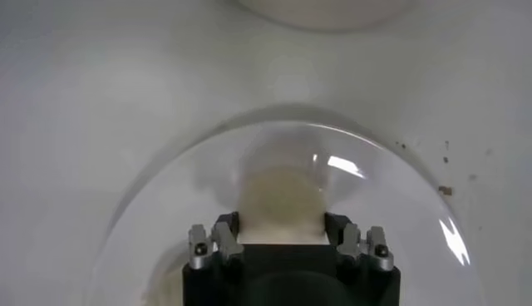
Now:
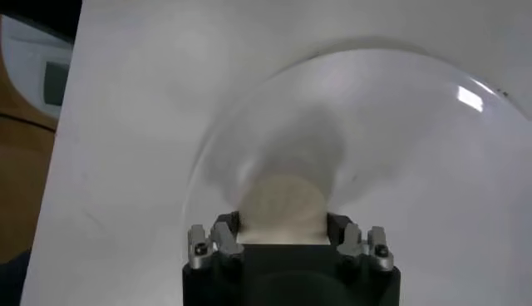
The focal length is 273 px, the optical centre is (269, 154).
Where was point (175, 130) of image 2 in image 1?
[79, 218]
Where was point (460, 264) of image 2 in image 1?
out of view
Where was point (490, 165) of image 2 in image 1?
[399, 216]
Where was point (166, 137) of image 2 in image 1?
[69, 227]
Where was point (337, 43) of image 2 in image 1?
[243, 112]
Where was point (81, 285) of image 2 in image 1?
out of view
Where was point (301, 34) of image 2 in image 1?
[206, 106]
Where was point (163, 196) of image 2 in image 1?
[67, 295]
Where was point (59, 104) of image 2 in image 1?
out of view
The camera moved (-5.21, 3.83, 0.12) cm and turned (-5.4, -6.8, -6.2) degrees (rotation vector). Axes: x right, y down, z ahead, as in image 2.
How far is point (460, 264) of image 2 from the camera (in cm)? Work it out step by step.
Same point in image 1: out of view, so can't triangulate
Depth ≈ 23.8 cm
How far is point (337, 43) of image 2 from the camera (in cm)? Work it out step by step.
Same point in image 1: (243, 112)
Lens distortion: small
With the camera's turn undone = (243, 112) rotated by (5.4, 6.8, 6.2) degrees = (281, 85)
Shift in x = 281 - 337 = -56 px
Pixels from centre = 281 - 269 = 12 px
Depth = (focal length · move right - pixels from centre · move ahead) / shift = (273 · (-5.21) - 12 · 0.12) / (-56) = (-1422.33 - 1.44) / (-56) = -1423.77 / (-56) = 25.4 cm
